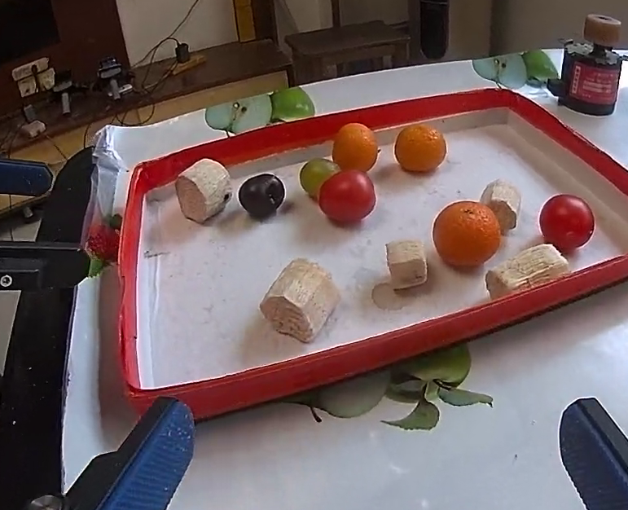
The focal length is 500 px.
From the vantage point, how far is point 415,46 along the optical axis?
2.01 m

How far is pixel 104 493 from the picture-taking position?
78 millimetres

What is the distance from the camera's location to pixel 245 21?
6.637 feet

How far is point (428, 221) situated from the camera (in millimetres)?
297

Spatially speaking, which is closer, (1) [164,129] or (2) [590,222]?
(2) [590,222]

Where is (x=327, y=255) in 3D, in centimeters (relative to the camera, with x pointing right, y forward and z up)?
(0.8, 28.4, 0.0)

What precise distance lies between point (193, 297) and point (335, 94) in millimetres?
242

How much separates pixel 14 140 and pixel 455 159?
184.3 cm

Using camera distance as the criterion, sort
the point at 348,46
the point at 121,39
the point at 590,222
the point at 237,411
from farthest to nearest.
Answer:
1. the point at 121,39
2. the point at 348,46
3. the point at 590,222
4. the point at 237,411

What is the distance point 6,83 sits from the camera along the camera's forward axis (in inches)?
71.77

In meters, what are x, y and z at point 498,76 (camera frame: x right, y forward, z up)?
(0.177, 0.446, 0.177)

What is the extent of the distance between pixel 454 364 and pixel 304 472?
8.4 centimetres

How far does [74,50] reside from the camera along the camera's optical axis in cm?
186.2

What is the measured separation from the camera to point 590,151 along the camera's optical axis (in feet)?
0.97

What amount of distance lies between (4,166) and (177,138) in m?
0.19

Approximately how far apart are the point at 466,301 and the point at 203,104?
172.9 cm

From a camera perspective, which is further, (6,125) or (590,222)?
(6,125)

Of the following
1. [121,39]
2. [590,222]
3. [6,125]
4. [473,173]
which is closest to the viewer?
[590,222]

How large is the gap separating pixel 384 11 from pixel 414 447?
2.28 meters

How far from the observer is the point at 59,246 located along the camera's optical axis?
18.3cm

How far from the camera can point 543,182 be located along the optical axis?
1.039ft

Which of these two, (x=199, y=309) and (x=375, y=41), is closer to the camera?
(x=199, y=309)

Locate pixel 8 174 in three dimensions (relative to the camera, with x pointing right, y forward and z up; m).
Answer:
(-0.164, 0.229, 0.043)
